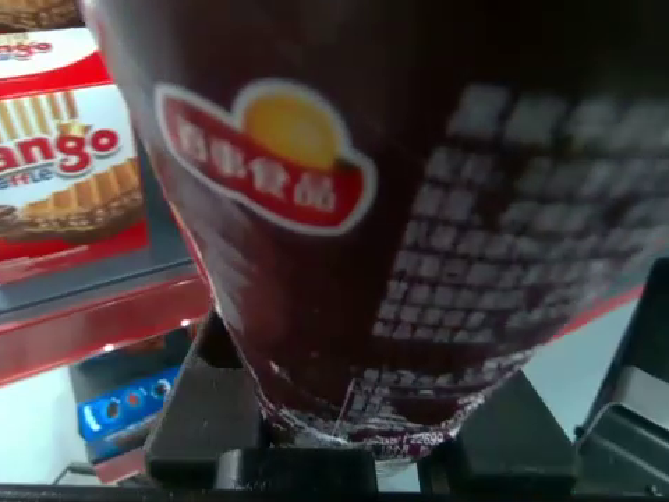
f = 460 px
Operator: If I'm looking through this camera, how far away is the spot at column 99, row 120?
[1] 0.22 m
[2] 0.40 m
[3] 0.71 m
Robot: [1] 0.22 m
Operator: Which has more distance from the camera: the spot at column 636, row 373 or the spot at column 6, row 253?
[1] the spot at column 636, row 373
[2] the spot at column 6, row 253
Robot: [1] the spot at column 636, row 373
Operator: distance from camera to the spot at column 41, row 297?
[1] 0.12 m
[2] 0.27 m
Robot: [2] 0.27 m
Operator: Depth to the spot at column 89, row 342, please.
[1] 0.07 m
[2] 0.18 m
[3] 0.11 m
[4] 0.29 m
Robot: [4] 0.29 m
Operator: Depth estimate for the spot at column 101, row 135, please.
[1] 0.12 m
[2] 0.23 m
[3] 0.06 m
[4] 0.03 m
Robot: [2] 0.23 m
